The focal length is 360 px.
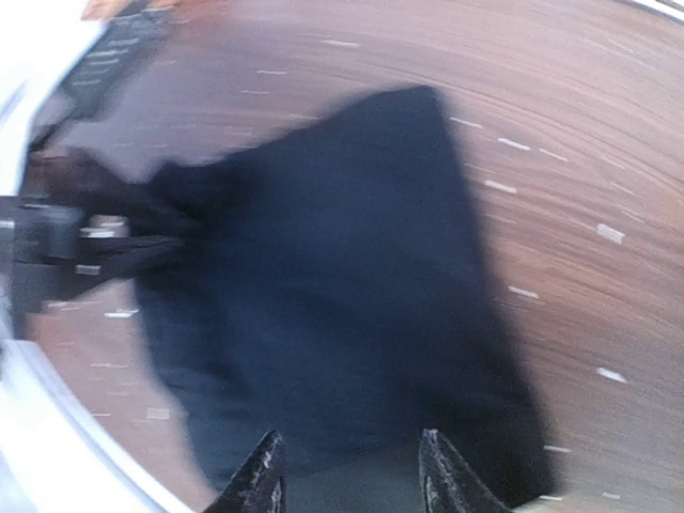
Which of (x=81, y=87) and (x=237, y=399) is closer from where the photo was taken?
(x=81, y=87)

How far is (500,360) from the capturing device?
15.0cm

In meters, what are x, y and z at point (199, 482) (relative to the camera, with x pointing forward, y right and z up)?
(0.178, -0.090, -0.138)

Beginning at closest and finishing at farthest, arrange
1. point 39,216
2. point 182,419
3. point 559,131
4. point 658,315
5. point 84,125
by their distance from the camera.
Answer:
point 39,216 < point 658,315 < point 559,131 < point 182,419 < point 84,125

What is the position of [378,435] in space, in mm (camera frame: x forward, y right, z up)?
(151, 14, -83)

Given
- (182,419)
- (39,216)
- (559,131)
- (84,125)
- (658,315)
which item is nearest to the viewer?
(39,216)

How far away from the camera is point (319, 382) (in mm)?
165

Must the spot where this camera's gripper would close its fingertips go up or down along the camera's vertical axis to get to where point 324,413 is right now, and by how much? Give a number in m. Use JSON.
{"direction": "down", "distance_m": 0.020}

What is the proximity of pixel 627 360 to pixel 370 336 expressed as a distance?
5.05 inches

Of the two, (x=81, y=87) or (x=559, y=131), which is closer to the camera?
(x=81, y=87)

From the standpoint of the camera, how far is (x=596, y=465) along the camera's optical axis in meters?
0.125

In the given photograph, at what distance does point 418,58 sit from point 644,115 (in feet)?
0.463

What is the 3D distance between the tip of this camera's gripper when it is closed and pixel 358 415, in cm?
6.7

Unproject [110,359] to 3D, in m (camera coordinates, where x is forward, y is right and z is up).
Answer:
(0.213, -0.168, -0.075)

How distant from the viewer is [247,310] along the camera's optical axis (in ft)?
0.605

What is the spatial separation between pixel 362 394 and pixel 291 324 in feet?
0.161

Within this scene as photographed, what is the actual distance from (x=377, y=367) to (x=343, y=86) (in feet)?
0.523

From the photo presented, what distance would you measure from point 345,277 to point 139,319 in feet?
0.473

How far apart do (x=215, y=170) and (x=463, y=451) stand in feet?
0.679

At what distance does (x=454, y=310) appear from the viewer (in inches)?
6.27

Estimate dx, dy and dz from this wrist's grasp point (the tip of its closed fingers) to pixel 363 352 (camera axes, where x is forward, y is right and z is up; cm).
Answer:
(7.2, 0.6, 1.0)

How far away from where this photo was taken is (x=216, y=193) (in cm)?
20.4

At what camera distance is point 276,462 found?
0.082 m

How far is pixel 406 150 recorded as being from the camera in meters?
0.183

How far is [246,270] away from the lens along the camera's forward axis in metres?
0.190

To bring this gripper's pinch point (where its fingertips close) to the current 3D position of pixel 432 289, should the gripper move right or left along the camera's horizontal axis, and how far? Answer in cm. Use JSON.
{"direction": "right", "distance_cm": 3.7}
